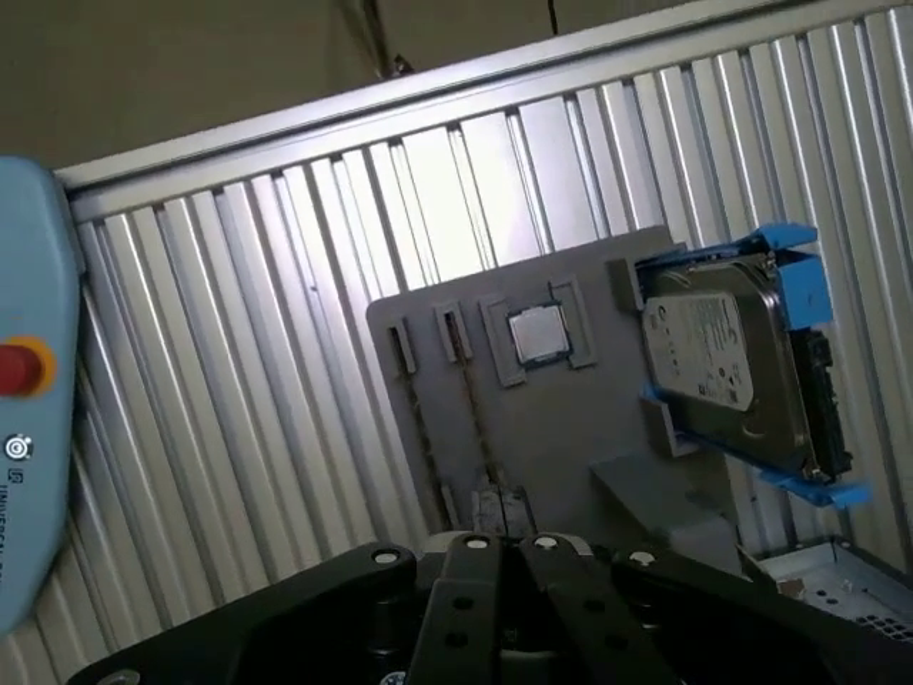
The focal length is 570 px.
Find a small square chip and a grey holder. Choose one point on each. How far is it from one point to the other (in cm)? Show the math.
Small square chip: pixel (541, 333), depth ≈ 35.8 cm
Grey holder: pixel (571, 430), depth ≈ 37.5 cm
Offset across the image ≈ 6.8 cm
Depth offset = 37.5 − 35.8 = 1.7 cm
Straight-line distance = √(offset across the image² + depth offset²) = √(6.8² + 1.7²) = 7.0 cm
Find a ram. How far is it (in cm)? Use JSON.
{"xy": [478, 430], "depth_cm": 37.2}
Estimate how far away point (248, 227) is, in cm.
36.5
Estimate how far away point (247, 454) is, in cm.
37.7
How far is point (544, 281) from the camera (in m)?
0.366
